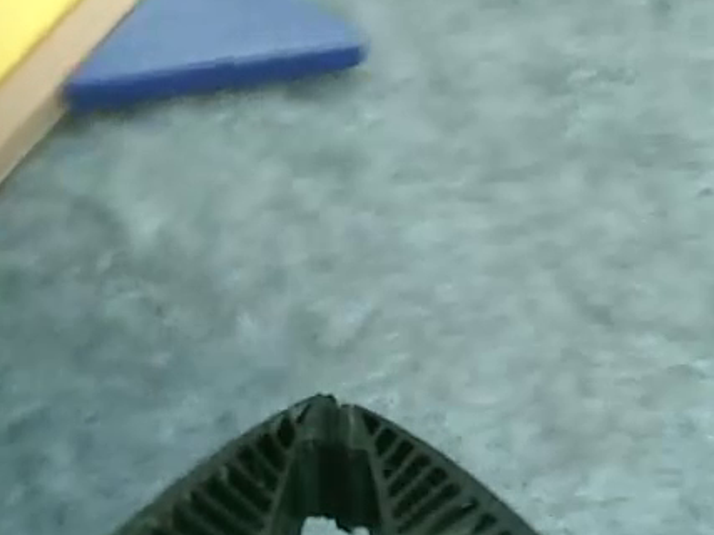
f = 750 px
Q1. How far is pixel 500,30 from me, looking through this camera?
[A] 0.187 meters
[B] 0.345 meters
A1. A

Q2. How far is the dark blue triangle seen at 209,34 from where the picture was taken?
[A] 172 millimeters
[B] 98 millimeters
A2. A

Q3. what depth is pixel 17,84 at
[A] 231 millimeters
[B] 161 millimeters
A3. B

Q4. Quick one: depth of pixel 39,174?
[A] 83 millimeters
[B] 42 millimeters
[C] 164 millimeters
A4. C

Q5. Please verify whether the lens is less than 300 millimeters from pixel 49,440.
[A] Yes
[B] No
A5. A

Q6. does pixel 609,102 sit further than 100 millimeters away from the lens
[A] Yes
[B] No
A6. A

